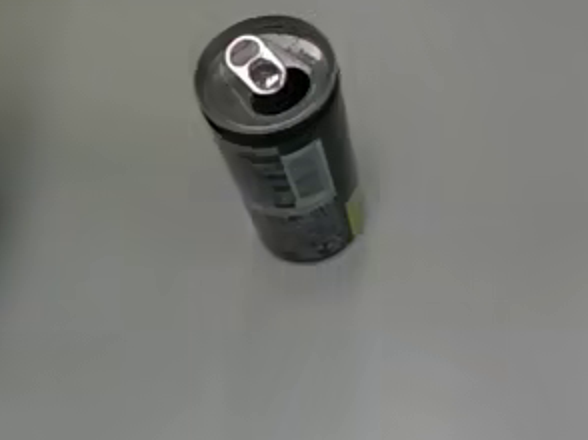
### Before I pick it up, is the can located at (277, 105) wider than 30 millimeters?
yes

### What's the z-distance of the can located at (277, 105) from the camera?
It's roughly 28.0 centimeters from the lens.

